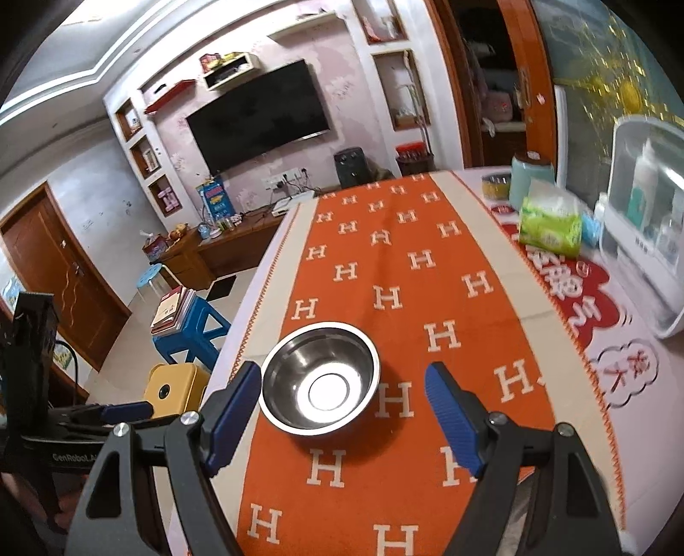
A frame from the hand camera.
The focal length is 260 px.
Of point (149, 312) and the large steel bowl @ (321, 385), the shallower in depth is the large steel bowl @ (321, 385).
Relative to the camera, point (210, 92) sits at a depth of 141.9 centimeters.
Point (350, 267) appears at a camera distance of 49.8 centimeters.
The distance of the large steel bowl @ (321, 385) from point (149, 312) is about 291.0 centimeters.
